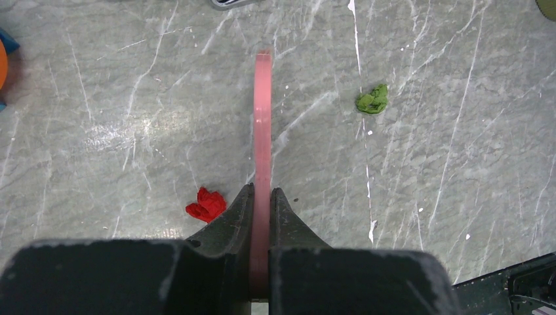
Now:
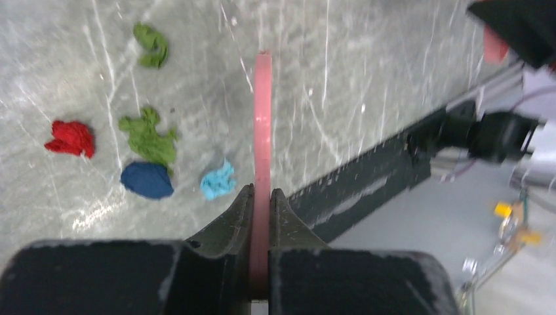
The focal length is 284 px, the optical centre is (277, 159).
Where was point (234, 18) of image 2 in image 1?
[370, 130]
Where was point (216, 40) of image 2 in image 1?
[350, 145]
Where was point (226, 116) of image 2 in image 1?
[340, 216]
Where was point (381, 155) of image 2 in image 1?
[478, 290]
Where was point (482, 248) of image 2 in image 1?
out of view
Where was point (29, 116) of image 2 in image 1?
[183, 179]
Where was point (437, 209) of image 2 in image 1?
out of view
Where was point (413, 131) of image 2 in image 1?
[517, 272]
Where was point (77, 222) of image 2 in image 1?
hidden
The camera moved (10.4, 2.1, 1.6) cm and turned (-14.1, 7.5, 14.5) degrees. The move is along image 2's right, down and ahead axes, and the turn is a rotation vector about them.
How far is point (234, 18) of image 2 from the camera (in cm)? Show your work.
In image 1: (370, 130)
Lens distortion: small
Without the rotation = (370, 130) rotated by (14.1, -7.5, -14.5) degrees = (316, 40)
Disparity in x = 316 - 234 = 82 px
Pixels from centre = 316 - 277 = 39 px
Depth = (focal length · move right - pixels from centre · move ahead) / disparity = (284 · 10.4 - 39 · 1.6) / 82 = (2953.6 - 62.4) / 82 = 2891.2 / 82 = 35.3 cm
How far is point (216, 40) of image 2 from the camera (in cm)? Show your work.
In image 1: (350, 145)
Lens distortion: small
Without the rotation = (350, 145) rotated by (14.1, -7.5, -14.5) degrees = (299, 60)
Disparity in x = 299 - 216 = 83 px
Pixels from centre = 299 - 277 = 22 px
Depth = (focal length · move right - pixels from centre · move ahead) / disparity = (284 · 10.4 - 22 · 1.6) / 83 = (2953.6 - 35.2) / 83 = 2918.4 / 83 = 35.2 cm
